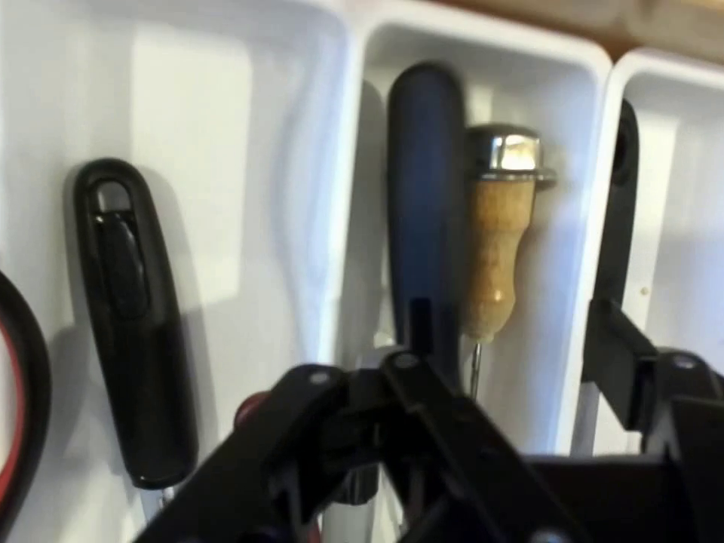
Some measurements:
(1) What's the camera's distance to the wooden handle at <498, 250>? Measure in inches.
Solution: 7.8 in
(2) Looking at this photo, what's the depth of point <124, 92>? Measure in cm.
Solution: 19.6 cm
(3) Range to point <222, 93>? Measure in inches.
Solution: 8.1 in
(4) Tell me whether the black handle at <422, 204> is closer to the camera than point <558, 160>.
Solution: yes
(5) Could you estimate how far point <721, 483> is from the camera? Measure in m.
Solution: 0.076 m
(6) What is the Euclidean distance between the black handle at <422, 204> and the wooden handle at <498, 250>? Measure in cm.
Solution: 4.1 cm
